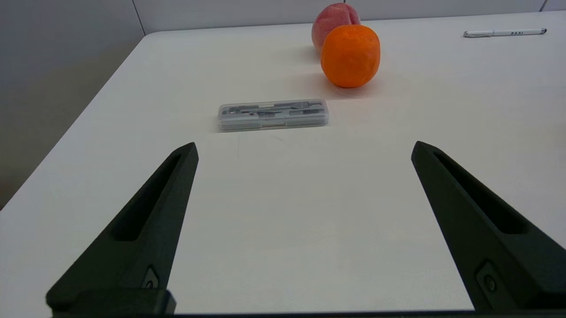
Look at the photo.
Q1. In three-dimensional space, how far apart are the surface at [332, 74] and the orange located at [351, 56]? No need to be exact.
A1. They're about 3 centimeters apart.

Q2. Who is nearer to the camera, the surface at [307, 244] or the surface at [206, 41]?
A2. the surface at [307, 244]

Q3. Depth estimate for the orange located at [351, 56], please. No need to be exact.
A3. 34 centimeters or so.

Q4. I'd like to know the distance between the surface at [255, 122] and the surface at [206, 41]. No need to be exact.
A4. Roughly 29 centimeters.

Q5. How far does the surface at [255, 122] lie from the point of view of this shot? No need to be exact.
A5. Depth: 32 centimeters.

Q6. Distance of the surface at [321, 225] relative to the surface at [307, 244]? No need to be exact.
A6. That's roughly 2 centimeters.

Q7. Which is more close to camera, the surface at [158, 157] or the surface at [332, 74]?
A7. The surface at [158, 157] sits closer.

